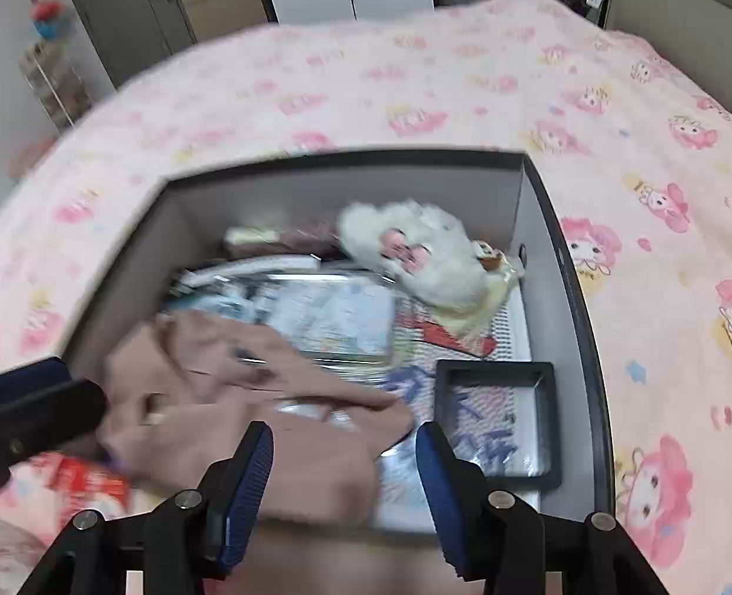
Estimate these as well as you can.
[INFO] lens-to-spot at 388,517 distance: 16.1 cm.
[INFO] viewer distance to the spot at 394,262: 22.9 cm.
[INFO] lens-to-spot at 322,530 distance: 18.9 cm.
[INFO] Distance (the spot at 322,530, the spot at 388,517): 5.7 cm.
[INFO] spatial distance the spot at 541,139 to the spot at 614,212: 14.4 cm.
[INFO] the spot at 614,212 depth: 30.5 cm.
